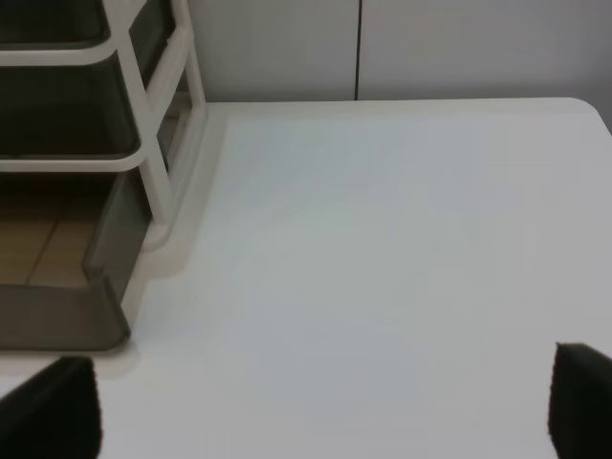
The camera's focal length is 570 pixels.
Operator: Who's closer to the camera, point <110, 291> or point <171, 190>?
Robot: Point <110, 291>.
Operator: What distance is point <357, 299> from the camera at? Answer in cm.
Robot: 47.1 centimeters.
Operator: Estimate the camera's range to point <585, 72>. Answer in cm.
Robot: 69.5 centimeters.
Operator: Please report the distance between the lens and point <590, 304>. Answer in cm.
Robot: 46.5 centimeters.
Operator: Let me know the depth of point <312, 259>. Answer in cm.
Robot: 50.5 centimeters.
